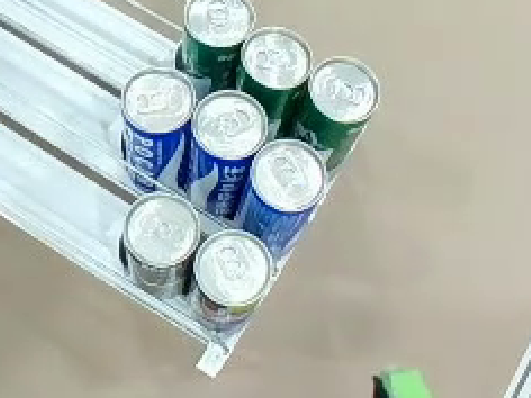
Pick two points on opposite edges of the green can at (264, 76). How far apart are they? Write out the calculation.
Real span ≈ 4.6 cm
Edge pixels: (242, 65), (300, 94)
Span in the image = √((300 - 242)² + (94 - 65)²) = 65 px
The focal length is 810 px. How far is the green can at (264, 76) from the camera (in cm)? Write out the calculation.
Distance = focal length × real span / span in the image = 810 × 4.6 / 65 = 57.3 cm
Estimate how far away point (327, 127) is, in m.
0.562
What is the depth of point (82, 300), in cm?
64.2
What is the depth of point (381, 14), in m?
0.749
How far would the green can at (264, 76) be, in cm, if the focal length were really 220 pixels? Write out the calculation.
Distance = focal length × real span / span in the image = 220 × 4.6 / 65 = 15.6 cm
